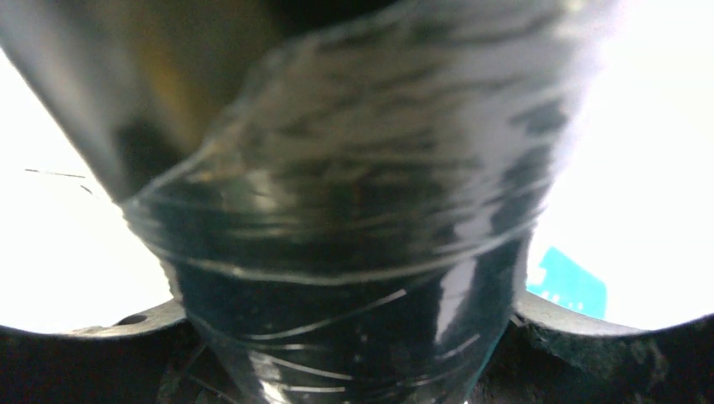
camera distance: the spot at (34, 180) less than the spot at (527, 317)? Yes or no?
no

I want to know how far the spot at (183, 370) is from the camera. A rough figure will do. Don't use digits.
three inches

does the spot at (687, 36) sit further than 28 inches away from the lens
Yes or no?
no

Determine whether the spot at (177, 310) is positioned farther from the camera than the spot at (13, 154). Yes or no?
no

How far away from the viewer does the spot at (100, 236) sit? A rough figure will do. Don't use digits.
ten inches

How long would a straight line from the spot at (100, 236) to the spot at (177, 310) be? A rough figure will do. Don't use digits.
nine inches

